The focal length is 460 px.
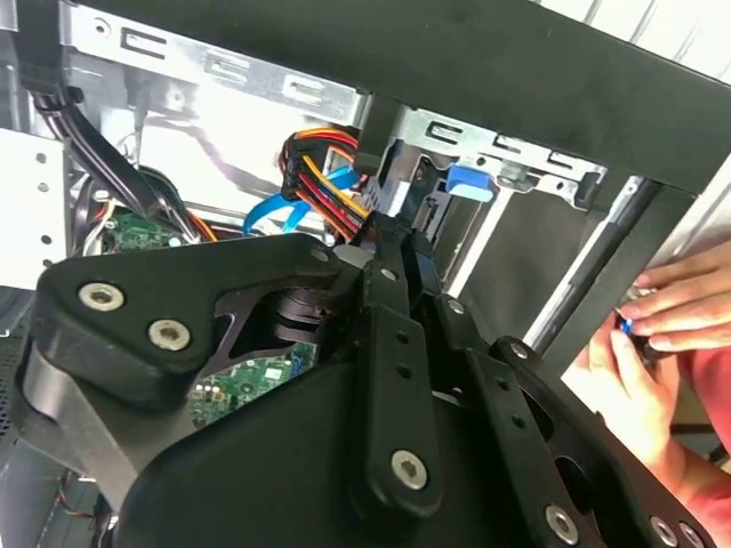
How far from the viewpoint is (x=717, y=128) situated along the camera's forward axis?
0.154 meters

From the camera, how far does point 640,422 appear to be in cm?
45.8

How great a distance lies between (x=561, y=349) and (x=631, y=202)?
0.072m

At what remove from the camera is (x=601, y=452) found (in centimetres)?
9.1

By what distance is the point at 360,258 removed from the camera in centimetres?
12.9

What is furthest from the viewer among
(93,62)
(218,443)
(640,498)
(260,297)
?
(93,62)

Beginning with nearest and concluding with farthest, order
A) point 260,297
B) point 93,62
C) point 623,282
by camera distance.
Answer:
point 260,297, point 623,282, point 93,62

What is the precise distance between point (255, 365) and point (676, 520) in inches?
14.12

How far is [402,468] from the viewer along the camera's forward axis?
0.063 meters

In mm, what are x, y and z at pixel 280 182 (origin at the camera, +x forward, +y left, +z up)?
(329, 60, 65)

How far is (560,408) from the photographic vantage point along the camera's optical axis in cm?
10.2

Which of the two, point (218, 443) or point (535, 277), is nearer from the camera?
point (218, 443)

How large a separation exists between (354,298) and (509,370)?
4.0 cm

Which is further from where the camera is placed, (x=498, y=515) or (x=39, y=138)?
(x=39, y=138)

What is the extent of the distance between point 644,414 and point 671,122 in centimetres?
39.6

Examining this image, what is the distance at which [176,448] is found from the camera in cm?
5.9

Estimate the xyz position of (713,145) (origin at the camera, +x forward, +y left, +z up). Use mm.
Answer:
(158, -123, 45)

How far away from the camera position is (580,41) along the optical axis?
0.435ft

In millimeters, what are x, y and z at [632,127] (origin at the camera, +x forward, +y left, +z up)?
(150, -90, 48)

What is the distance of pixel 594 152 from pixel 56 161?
17.7cm

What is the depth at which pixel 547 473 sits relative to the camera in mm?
74

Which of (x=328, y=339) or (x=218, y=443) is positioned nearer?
(x=218, y=443)

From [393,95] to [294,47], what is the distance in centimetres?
3.1
